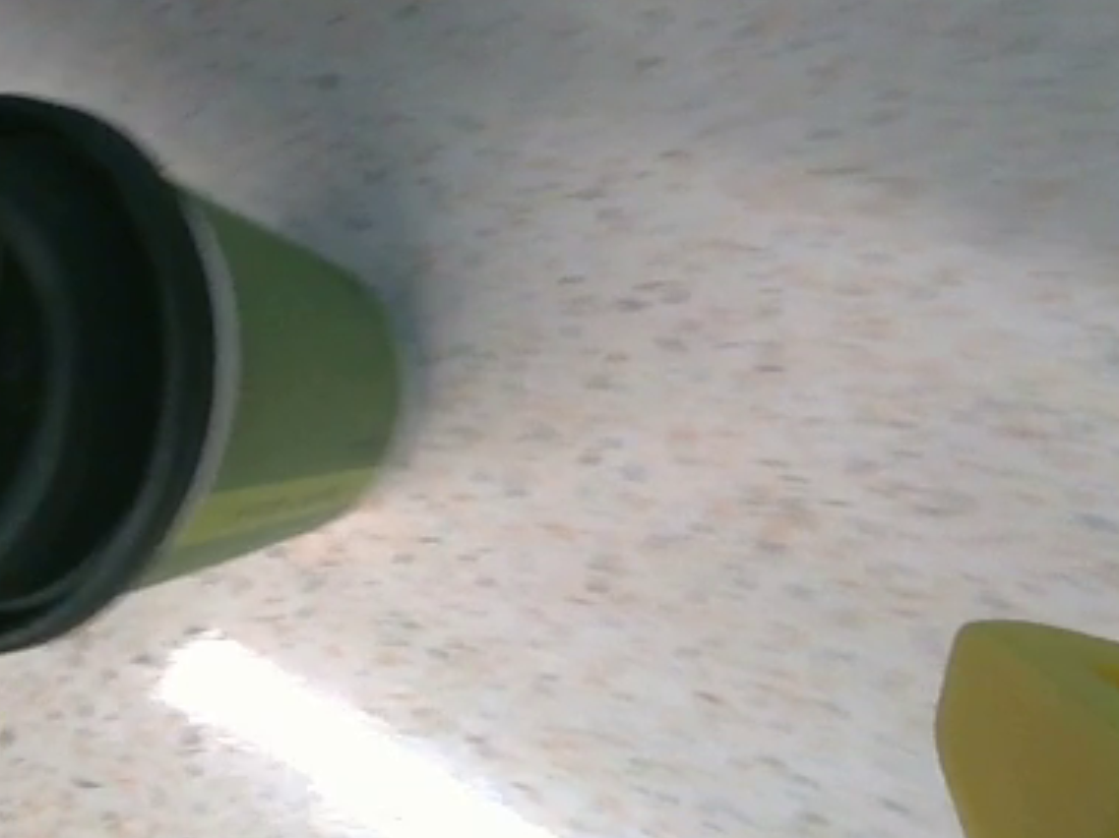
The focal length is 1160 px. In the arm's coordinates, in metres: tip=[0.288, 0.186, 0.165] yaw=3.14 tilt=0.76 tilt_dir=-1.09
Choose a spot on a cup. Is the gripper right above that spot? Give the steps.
Cup: at (54, 373)
Spot straight below the gripper: (758, 558)
Gap right in the picture ~ -0.072 m
Gap up in the picture ~ 0.031 m
Picture right, in the arm's axes = (cos(yaw), sin(yaw)) = (cos(3.14), sin(3.14)) = (-1.000, 0.002)
Picture up, in the arm's axes = (-sin(yaw), cos(yaw)) = (-0.002, -1.000)
Move = gap right * picture right + gap up * picture up = -0.072 * (-1.000, 0.002) + 0.031 * (-0.002, -1.000) = (0.072, -0.031) m
New position = tip + move = (0.288, 0.186) + (0.072, -0.031) = (0.360, 0.155) m
Distance to move = sqrt(0.072**2 + (-0.031)**2) = 0.078 m
Lined up (within 0.02 m)? 0.078 >= 0.02, so no
